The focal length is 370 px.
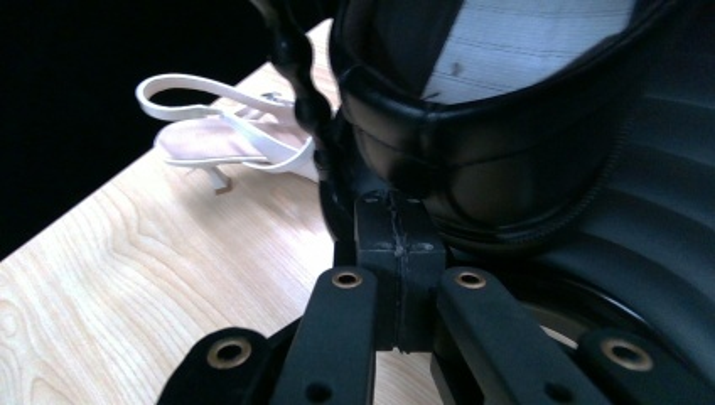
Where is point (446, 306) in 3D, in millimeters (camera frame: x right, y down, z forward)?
(17, 20, 70)

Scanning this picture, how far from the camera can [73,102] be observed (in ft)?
2.673

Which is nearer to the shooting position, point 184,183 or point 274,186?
point 274,186

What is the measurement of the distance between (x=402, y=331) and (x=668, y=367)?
0.156ft

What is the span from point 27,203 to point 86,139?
19.4 cm

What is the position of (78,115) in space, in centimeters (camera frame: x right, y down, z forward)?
(-63.4, -20.1, 83.0)

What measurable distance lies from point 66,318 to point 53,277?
5.0 centimetres

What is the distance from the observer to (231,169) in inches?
13.98

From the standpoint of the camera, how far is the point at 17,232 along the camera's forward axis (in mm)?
726

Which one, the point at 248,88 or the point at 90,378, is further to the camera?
the point at 248,88

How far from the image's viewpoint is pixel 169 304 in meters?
0.281

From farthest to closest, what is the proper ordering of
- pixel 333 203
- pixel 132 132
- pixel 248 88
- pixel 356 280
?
pixel 132 132 → pixel 248 88 → pixel 333 203 → pixel 356 280

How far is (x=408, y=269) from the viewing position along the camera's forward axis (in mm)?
81

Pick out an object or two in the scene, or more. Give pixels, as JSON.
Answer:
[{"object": "black shoe", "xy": [471, 169]}]

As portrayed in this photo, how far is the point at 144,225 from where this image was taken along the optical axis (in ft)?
1.097

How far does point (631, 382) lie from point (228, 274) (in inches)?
10.87

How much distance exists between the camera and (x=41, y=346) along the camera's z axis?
28.2 centimetres

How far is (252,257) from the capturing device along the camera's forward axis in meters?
0.293
